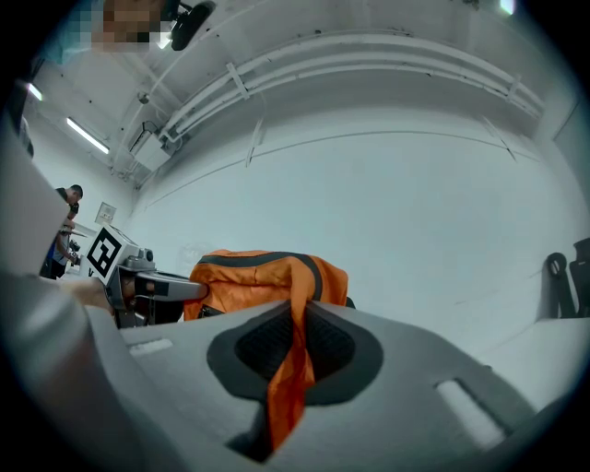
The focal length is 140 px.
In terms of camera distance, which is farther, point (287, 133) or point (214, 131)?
point (214, 131)

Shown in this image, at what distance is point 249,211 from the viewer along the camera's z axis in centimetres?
88.1

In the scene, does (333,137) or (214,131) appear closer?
(333,137)

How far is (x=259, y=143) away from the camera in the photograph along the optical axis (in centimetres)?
115.0

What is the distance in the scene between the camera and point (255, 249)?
0.769 m

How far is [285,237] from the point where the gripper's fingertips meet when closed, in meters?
0.636

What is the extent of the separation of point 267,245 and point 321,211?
1.128ft

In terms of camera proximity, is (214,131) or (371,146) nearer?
(371,146)

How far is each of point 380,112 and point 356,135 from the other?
0.430 metres

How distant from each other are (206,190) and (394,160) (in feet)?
4.997

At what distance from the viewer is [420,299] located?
444 mm

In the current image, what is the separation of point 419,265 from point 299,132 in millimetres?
1255

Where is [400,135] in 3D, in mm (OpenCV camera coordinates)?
(727, -695, 737)

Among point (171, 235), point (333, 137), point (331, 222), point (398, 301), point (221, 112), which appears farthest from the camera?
point (221, 112)

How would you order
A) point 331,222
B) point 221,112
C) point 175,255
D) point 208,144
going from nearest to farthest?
point 331,222 < point 175,255 < point 208,144 < point 221,112

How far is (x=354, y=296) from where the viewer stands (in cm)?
54.2

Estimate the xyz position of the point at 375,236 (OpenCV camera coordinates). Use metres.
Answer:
(0.358, 0.018, 0.598)

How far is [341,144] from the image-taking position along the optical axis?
849 mm

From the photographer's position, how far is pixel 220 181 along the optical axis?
1127 mm

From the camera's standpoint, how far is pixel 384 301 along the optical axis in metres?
0.495

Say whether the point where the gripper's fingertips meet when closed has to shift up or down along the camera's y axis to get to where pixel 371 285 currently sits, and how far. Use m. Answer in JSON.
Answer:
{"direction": "down", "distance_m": 0.173}

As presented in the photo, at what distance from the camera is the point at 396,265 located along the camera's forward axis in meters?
0.526

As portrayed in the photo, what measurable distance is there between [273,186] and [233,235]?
16.28 inches

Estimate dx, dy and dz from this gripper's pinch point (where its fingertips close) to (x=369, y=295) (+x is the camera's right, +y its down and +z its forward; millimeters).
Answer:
(307, 214, 418)

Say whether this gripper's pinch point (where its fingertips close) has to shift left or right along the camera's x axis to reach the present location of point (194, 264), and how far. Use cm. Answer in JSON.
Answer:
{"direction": "left", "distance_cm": 50.1}

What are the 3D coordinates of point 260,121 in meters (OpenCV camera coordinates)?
(-0.428, -1.257, 1.297)

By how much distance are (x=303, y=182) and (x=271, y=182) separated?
23.3 cm
